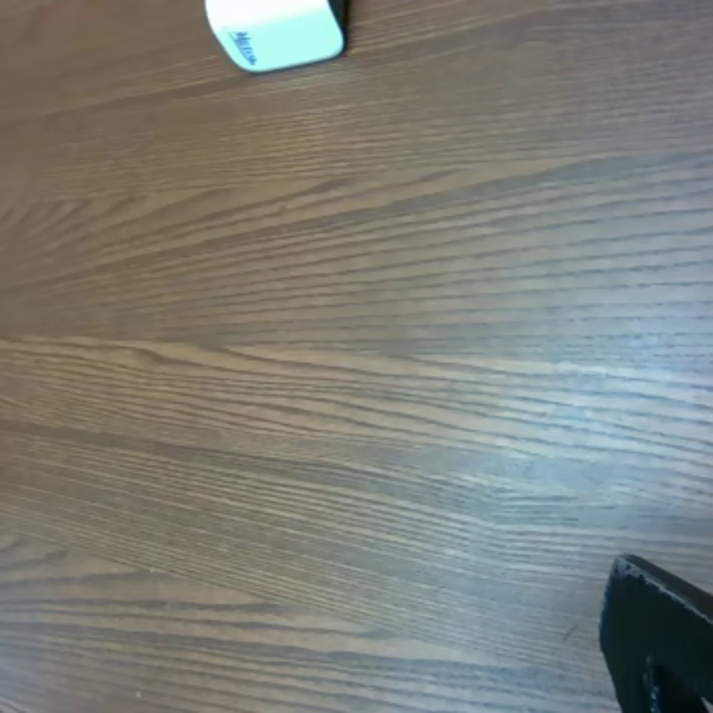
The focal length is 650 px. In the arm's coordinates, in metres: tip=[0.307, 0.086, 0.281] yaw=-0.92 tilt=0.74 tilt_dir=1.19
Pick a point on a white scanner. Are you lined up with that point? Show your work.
White scanner: pixel (278, 32)
Spot straight below the gripper: (514, 511)
Gap right in the picture ≈ -0.135 m
Gap up in the picture ≈ 0.320 m
Picture right, in the arm's axes = (cos(yaw), sin(yaw)) = (cos(-0.92), sin(-0.92)) = (0.606, -0.796)
Picture up, in the arm's axes = (-sin(yaw), cos(yaw)) = (0.796, 0.606)
Move = gap right × picture right + gap up × picture up = -0.135 × (0.606, -0.796) + 0.320 × (0.796, 0.606) = (0.173, 0.301) m
Goal = tip + move = (0.307, 0.086) + (0.173, 0.301) = (0.480, 0.387) m
Length of the move = √(0.173² + 0.301²) = 0.347 m
Lined up (within 0.02 m)? 0.347 ≥ 0.02, so no
